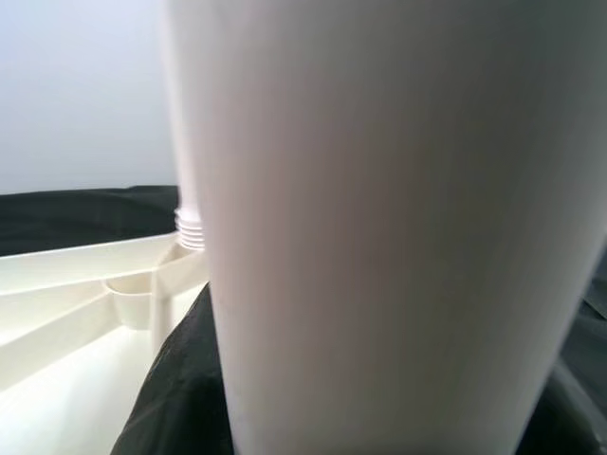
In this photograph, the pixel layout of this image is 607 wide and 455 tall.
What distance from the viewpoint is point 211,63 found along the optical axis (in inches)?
1.92

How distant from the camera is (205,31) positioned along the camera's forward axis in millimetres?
45

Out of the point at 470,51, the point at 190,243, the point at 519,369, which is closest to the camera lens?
the point at 470,51

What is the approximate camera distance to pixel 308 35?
0.043 metres

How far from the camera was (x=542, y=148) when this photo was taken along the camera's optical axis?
0.151 feet

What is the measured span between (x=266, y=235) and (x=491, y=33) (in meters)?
0.037

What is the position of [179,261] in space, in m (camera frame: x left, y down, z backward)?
(0.101, 0.031, -0.315)

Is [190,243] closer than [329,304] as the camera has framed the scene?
No

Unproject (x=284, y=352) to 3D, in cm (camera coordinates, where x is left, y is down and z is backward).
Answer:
(0.3, 2.1, -6.1)

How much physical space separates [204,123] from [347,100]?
22 millimetres

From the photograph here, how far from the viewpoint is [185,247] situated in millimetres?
326

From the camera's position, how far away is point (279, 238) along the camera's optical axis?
0.055m

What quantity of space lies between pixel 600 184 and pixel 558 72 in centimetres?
1.9

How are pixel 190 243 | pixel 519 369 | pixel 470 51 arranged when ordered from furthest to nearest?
pixel 190 243 > pixel 519 369 > pixel 470 51

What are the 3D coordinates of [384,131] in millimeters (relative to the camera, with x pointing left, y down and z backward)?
(-10, -11, -45)

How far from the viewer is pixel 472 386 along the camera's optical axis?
0.061 meters

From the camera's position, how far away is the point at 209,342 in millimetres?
70

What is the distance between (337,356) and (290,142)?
0.107 feet

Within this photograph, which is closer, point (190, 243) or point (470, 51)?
point (470, 51)

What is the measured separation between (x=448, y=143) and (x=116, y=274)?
31.9 cm

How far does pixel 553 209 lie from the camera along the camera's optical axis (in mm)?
50

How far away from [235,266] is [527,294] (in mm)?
44

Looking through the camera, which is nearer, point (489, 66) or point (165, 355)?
point (489, 66)
